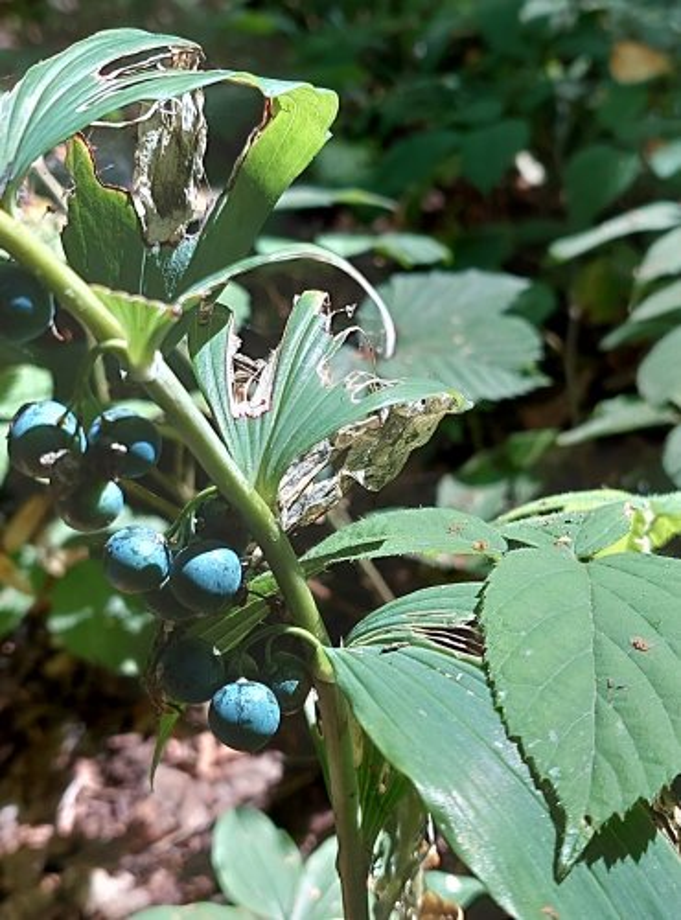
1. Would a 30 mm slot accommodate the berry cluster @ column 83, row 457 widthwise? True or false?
true
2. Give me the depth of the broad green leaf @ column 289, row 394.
228 mm
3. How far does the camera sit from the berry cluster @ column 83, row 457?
212 mm
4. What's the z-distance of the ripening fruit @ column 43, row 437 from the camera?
209 mm
